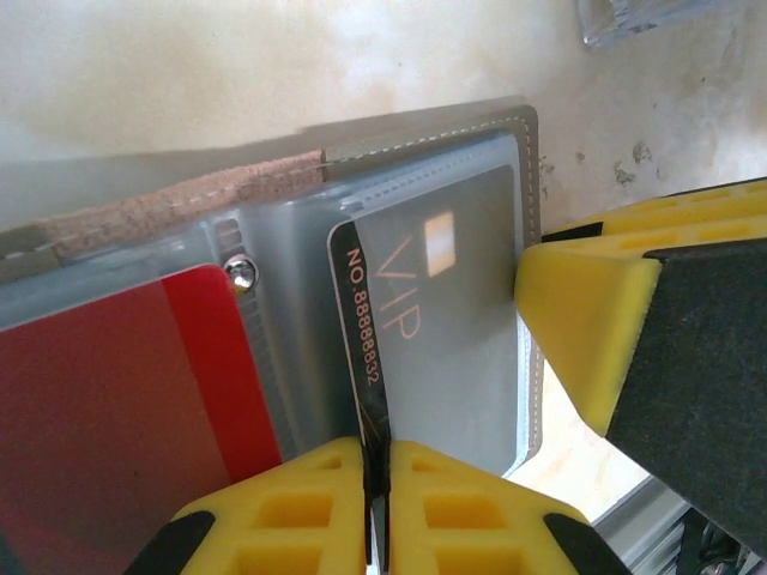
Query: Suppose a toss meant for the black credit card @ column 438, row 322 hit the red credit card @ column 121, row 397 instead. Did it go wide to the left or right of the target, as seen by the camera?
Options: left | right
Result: left
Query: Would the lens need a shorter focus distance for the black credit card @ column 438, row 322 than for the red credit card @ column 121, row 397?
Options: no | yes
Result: no
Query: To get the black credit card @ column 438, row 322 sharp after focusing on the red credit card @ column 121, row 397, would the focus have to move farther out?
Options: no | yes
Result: yes
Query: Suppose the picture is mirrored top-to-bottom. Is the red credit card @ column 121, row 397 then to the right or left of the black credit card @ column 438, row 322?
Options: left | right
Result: left
